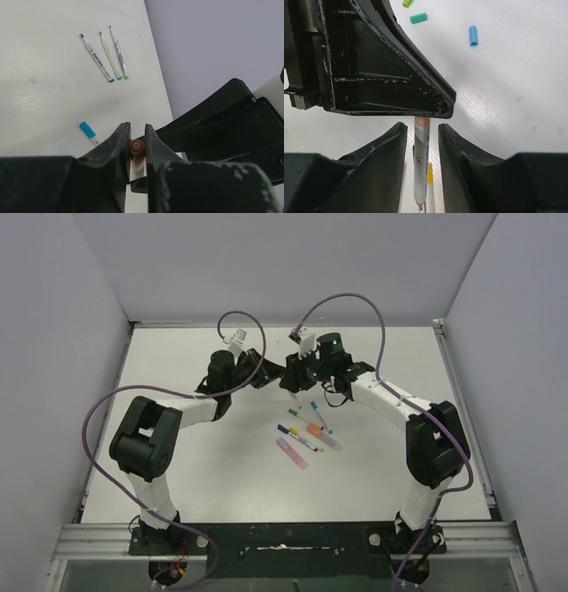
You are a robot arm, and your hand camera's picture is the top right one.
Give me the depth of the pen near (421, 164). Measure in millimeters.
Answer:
147 mm.
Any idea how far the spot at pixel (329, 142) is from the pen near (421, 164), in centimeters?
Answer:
28.8 cm.
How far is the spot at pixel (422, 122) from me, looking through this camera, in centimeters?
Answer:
13.3 cm.
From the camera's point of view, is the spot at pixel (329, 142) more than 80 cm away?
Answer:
No.
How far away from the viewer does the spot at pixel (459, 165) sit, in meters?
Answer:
0.066 m.
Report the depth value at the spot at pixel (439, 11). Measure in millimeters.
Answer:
316 mm.
